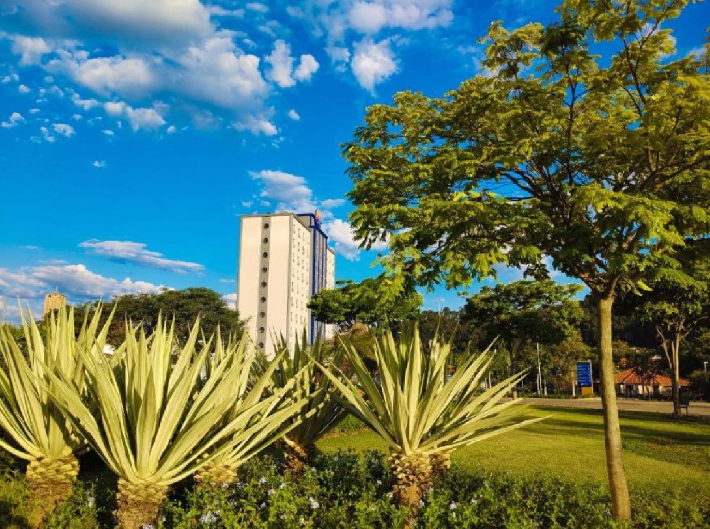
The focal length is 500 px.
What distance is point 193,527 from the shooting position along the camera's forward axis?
169 inches

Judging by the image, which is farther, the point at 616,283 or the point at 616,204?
the point at 616,283

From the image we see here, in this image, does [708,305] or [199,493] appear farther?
[708,305]

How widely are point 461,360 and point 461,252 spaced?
1.31 meters

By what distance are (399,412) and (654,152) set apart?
14.5 feet

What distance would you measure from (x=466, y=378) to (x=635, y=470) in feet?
24.0

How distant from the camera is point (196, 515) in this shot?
4.60 metres

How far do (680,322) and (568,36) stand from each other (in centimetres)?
2116

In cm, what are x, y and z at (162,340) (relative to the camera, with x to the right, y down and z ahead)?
(-189, 75, 491)

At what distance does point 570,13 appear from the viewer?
18.6ft

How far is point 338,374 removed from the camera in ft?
22.1

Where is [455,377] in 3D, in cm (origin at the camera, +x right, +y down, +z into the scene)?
(109, 122, 543)

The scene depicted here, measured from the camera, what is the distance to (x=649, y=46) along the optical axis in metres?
5.71

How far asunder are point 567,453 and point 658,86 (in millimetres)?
10132

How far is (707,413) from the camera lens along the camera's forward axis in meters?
26.6

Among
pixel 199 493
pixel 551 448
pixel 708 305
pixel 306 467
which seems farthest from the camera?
pixel 708 305

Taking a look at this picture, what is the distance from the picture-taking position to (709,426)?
18.7 metres

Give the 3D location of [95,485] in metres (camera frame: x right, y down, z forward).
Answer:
(-2.83, 2.41, 5.48)

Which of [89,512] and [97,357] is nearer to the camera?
[89,512]

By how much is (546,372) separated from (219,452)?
54.5m

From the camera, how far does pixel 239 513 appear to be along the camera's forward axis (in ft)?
13.9

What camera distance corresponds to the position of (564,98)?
21.1ft

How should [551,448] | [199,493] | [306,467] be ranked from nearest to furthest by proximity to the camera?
[199,493], [306,467], [551,448]
